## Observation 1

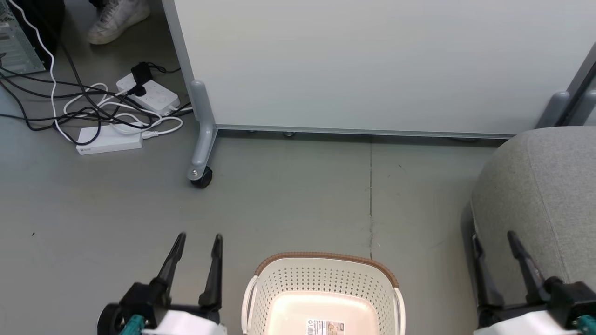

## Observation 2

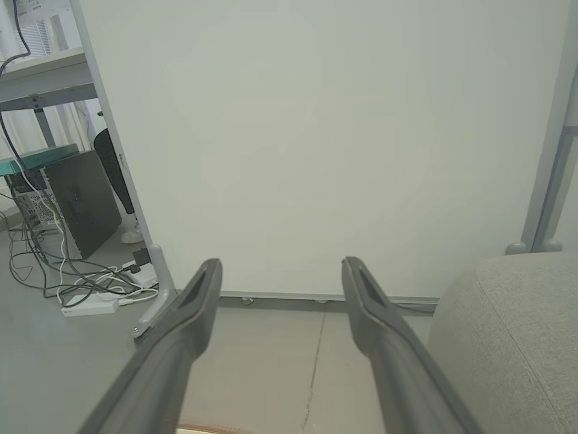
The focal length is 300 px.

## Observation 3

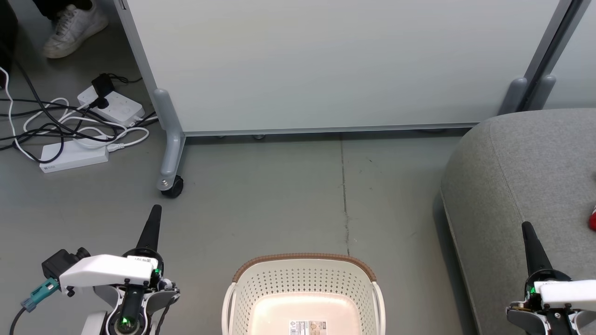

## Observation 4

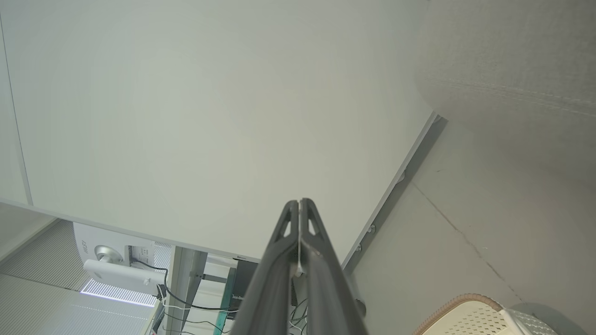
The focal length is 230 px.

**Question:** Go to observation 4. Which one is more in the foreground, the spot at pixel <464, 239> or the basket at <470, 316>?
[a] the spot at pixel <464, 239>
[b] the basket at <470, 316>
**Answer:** [b]

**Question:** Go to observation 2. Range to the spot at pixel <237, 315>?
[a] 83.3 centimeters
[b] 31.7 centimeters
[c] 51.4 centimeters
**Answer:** [a]

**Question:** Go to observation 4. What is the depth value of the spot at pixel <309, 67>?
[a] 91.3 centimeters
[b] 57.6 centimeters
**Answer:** [b]

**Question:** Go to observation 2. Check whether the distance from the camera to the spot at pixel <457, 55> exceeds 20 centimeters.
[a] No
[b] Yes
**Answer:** [b]

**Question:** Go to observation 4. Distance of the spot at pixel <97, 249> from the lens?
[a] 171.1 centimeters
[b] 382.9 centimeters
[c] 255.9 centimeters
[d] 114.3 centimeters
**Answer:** [d]

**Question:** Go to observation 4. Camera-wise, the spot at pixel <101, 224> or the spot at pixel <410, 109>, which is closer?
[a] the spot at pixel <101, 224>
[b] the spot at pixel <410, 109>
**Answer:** [b]

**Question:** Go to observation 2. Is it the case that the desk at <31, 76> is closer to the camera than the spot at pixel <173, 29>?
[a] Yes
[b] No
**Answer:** [b]

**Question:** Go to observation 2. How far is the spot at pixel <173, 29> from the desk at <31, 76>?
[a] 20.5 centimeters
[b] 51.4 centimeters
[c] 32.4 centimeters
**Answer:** [b]

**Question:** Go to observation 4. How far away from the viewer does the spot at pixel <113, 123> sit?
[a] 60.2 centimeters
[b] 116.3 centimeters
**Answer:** [a]

